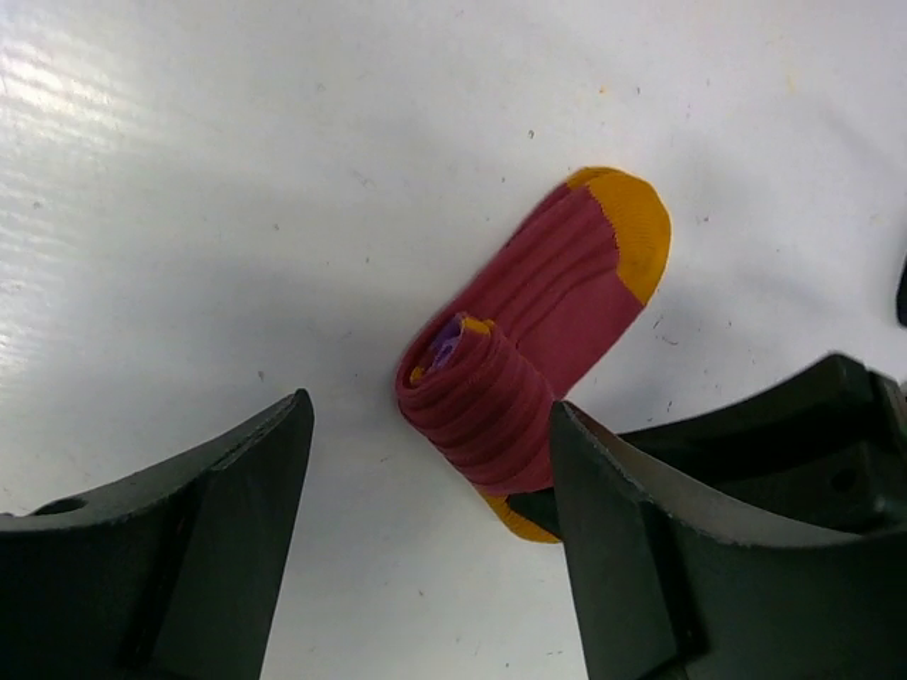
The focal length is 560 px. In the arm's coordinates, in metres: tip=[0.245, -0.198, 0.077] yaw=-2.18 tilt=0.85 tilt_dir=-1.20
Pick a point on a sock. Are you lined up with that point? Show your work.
Sock: at (483, 374)
Spot straight below the gripper: (338, 359)
Error right in the picture ≈ 0.034 m
Error up in the picture ≈ 0.000 m
Picture right, in the arm's axes = (cos(yaw), sin(yaw)) = (cos(-2.18), sin(-2.18)) = (-0.572, -0.820)
Picture up, in the arm's axes = (-sin(yaw), cos(yaw)) = (0.820, -0.572)
Move = error right · picture right + error up · picture up = 0.034 · (-0.572, -0.820) + 0.000 · (0.820, -0.572) = (-0.019, -0.028) m
New position = tip + move = (0.245, -0.198) + (-0.019, -0.028) = (0.226, -0.226) m
Distance to move = √((-0.019)² + (-0.028)²) = 0.034 m
Lined up (within 0.02 m)? 0.034 ≥ 0.02, so no
